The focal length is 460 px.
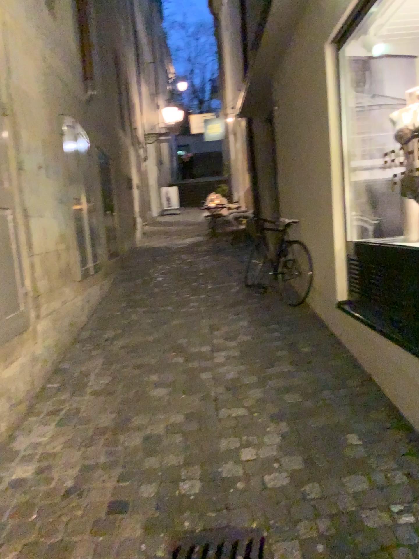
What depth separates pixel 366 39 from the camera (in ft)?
10.1

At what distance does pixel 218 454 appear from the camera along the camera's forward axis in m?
2.31

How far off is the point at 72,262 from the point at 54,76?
1723 millimetres

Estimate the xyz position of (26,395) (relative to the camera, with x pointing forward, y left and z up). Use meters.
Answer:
(2.91, 1.15, -0.77)

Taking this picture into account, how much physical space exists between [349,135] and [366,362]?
1.67 meters

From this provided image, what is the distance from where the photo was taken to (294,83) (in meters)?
4.32

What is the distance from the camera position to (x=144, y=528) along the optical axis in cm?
185

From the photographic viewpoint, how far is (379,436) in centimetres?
229

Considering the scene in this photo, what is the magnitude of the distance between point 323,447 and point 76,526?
3.85 feet

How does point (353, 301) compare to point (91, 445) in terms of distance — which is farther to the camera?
point (353, 301)

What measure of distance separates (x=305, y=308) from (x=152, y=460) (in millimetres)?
2549

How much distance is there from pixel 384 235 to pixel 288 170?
1570mm

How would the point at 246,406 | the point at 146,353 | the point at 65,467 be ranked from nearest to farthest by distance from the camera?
the point at 65,467
the point at 246,406
the point at 146,353

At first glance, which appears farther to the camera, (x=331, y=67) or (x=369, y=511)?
(x=331, y=67)

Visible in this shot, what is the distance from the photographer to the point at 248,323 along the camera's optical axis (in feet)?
14.0

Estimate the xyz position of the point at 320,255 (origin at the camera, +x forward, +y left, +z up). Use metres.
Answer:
(3.92, -0.95, 0.15)

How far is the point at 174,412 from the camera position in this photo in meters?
2.75

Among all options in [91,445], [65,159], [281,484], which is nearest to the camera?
[281,484]

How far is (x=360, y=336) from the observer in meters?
3.04

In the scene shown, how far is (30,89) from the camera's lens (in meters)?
3.47

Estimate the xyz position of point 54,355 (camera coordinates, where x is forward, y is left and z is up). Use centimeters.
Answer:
(359, 120, -64)

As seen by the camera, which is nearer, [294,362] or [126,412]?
[126,412]

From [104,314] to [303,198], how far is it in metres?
2.30
